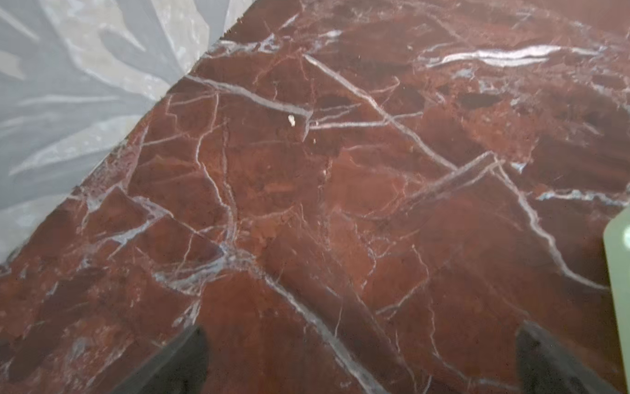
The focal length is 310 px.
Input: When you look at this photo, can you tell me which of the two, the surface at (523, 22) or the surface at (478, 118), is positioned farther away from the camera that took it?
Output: surface at (523, 22)
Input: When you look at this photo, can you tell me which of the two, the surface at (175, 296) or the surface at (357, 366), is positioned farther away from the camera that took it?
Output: surface at (175, 296)
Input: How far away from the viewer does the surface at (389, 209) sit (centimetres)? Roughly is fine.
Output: 16
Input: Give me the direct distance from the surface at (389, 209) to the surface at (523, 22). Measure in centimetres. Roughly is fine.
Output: 19
